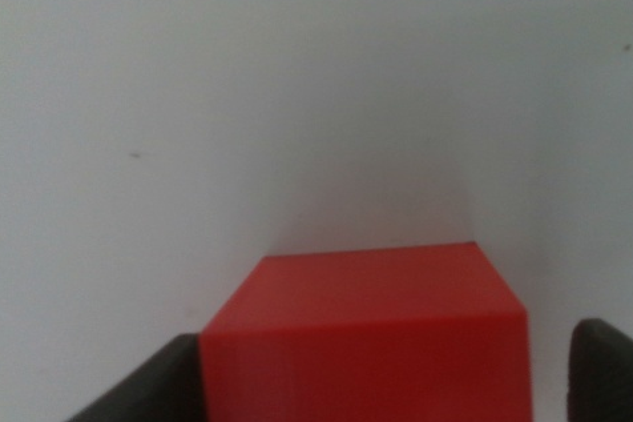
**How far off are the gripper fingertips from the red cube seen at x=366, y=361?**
0.024 meters

